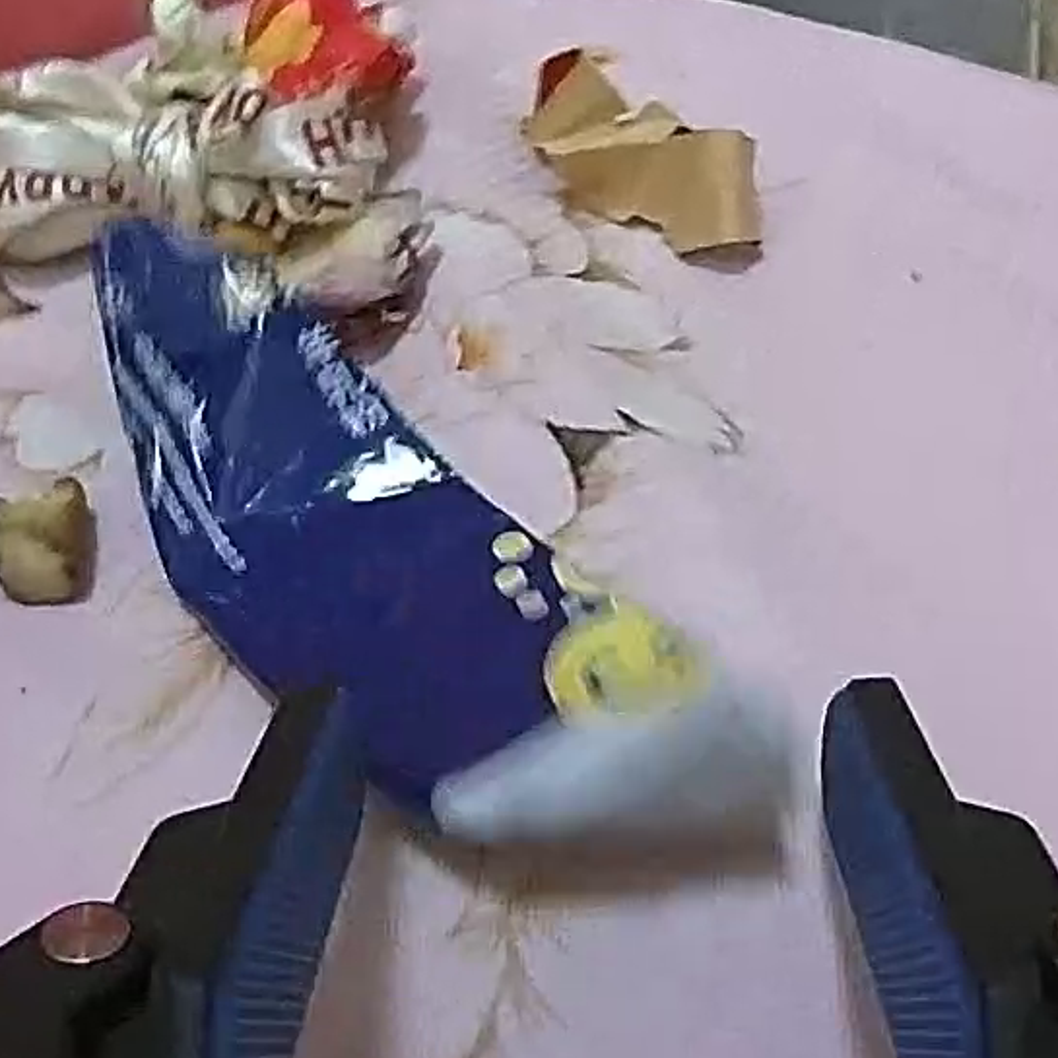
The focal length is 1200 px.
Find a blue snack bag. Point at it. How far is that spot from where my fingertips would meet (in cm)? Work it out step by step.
Where the fingertips would meet: at (583, 729), depth ≈ 12.9 cm
Blue snack bag: at (515, 701), depth ≈ 13.6 cm
Ahead = object depth − fingertip depth = 13.6 − 12.9 = 0.7 cm
Right of the fingertips ≈ -0.8 cm
Down from the fingertips ≈ -0.1 cm
Total distance = √(ahead² + right² + down²) = √(0.7² + (-0.8)² + (-0.1)²) = 1.1 cm
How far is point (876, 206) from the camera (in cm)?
25.9
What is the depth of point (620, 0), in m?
0.36
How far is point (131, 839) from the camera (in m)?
0.14
